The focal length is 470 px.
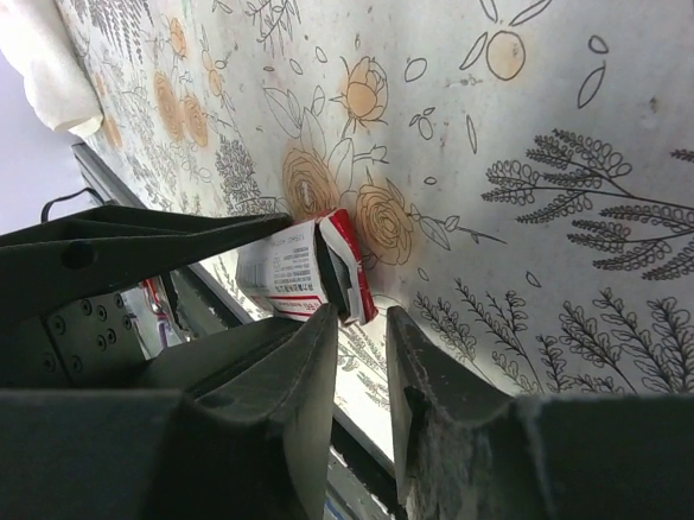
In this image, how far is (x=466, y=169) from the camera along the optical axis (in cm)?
10.9

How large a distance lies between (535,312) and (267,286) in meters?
0.108

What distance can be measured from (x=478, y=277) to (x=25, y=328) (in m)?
0.136

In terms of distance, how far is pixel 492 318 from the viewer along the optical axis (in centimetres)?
12.0

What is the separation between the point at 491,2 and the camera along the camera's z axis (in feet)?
0.289

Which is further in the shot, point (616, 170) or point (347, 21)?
point (347, 21)

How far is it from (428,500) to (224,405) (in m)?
0.033

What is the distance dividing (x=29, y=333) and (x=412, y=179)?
125 millimetres

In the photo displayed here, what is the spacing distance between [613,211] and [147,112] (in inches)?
11.85

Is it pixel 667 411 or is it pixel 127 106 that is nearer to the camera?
pixel 667 411

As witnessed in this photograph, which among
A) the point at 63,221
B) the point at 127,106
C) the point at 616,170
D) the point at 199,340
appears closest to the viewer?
the point at 616,170

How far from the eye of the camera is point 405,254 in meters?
0.140

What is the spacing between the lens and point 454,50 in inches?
3.90

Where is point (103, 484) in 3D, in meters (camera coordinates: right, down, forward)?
(-0.016, 0.015, 0.031)

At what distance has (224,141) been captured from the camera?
22.1cm

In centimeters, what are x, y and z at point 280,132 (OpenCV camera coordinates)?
(-2.5, -4.8, 17.4)

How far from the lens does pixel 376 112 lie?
0.417 ft

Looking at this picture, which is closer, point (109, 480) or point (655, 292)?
point (109, 480)

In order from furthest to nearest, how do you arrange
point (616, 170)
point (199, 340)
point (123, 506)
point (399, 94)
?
point (199, 340) → point (399, 94) → point (616, 170) → point (123, 506)

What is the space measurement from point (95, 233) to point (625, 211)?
0.552 ft

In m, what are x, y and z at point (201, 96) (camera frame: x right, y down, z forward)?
(-0.070, -0.078, 0.224)

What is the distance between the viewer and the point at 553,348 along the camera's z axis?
10.7cm

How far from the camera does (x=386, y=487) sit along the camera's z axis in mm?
232
